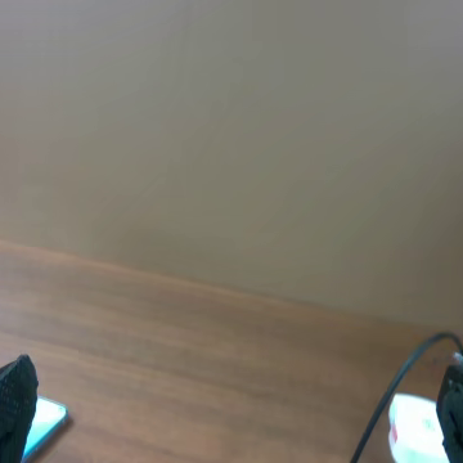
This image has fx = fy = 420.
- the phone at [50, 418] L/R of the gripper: Left.
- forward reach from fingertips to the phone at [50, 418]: 19.3 centimeters.
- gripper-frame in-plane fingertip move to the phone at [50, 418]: Left: 16.9 centimeters, down: 23.4 centimeters.
